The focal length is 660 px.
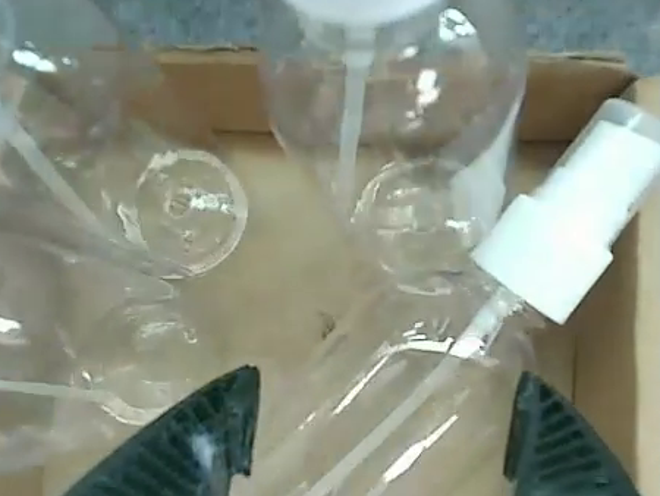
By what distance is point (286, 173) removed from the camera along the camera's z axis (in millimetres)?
187

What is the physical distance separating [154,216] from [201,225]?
0.01 meters

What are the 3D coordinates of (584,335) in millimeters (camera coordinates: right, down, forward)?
(61, 21, 159)

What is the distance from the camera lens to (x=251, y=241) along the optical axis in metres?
0.18

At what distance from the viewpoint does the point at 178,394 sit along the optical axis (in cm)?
17.9

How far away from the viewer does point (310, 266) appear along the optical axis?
18.1 cm

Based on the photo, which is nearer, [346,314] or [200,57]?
[200,57]

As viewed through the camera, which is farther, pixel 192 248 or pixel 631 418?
pixel 192 248

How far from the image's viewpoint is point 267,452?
0.564 feet

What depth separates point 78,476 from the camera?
17.9 centimetres

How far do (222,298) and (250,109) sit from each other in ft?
0.17

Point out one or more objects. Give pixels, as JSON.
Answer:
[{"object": "tilted clear plastic spray bottle", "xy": [348, 476]}]

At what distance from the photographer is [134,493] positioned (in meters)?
0.09

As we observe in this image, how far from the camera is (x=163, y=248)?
187 mm

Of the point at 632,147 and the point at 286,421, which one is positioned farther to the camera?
the point at 286,421

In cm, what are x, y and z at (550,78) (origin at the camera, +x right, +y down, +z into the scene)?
(4.8, -3.7, 14.6)

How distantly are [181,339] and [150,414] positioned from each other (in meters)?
0.02

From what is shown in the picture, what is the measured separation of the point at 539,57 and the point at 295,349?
0.09 meters
